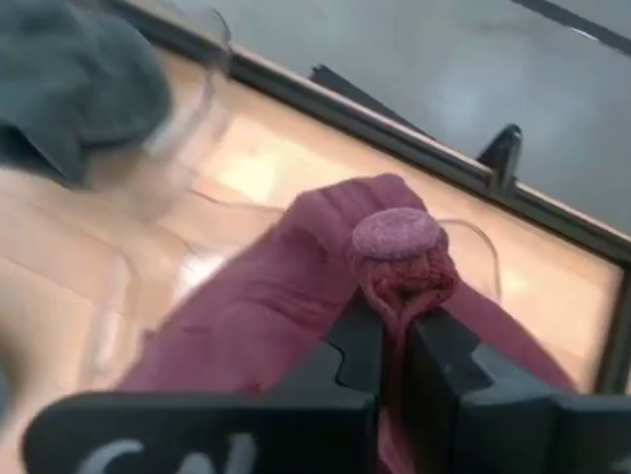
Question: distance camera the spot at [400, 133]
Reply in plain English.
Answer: The distance between the camera and the spot at [400, 133] comes out to 0.416 m.

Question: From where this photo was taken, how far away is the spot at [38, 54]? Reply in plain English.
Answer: Looking through the camera, the spot at [38, 54] is about 0.290 m away.

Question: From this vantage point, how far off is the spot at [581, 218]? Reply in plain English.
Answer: The range from the camera to the spot at [581, 218] is 0.399 m.

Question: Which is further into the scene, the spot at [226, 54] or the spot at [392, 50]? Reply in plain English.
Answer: Depth comparison of the spot at [226, 54] and the spot at [392, 50]: the farther is the spot at [392, 50].

